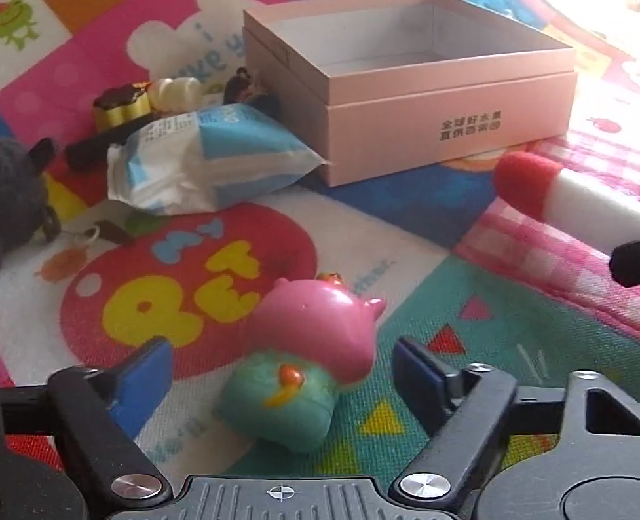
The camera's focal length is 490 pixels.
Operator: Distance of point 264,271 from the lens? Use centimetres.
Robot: The depth is 23.5cm.
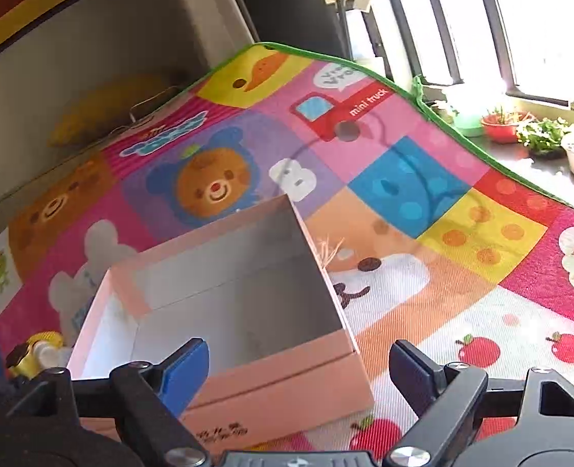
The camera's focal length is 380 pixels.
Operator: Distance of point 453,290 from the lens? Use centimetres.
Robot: The depth is 28.3cm.
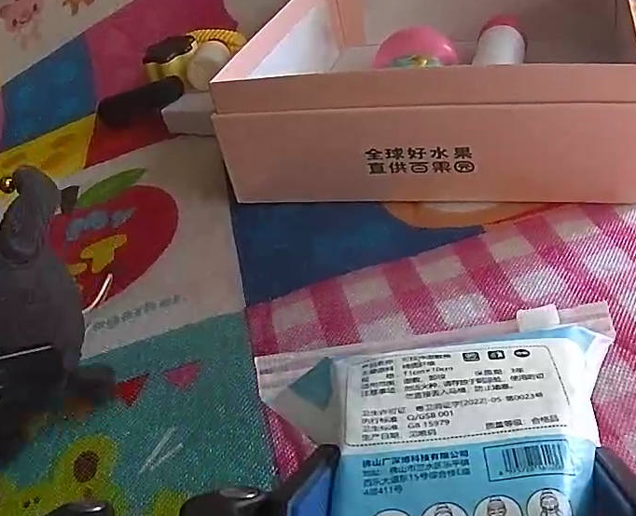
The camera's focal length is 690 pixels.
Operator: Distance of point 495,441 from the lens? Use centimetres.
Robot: The depth is 12.3cm.
